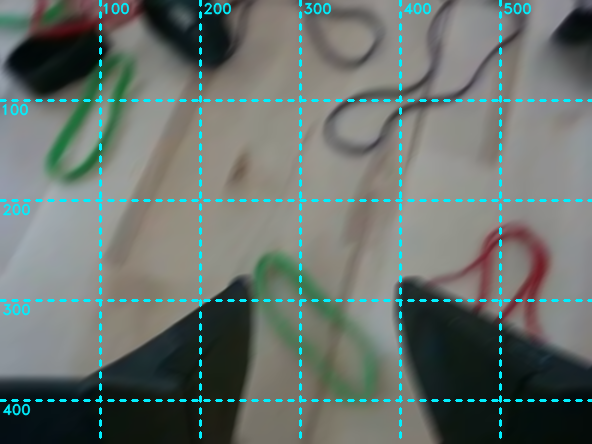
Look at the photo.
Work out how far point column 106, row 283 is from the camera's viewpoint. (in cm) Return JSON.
{"answer_cm": 19.0}
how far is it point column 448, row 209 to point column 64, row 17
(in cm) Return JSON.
{"answer_cm": 22.8}
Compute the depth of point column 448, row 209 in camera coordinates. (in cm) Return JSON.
{"answer_cm": 20.1}
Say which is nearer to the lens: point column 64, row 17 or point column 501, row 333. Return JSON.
{"answer": "point column 501, row 333"}
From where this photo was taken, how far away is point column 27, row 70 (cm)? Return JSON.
{"answer_cm": 20.6}
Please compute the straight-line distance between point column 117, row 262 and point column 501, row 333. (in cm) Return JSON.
{"answer_cm": 17.3}
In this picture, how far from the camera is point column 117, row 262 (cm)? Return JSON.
{"answer_cm": 19.3}
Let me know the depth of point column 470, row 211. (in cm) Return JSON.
{"answer_cm": 20.1}
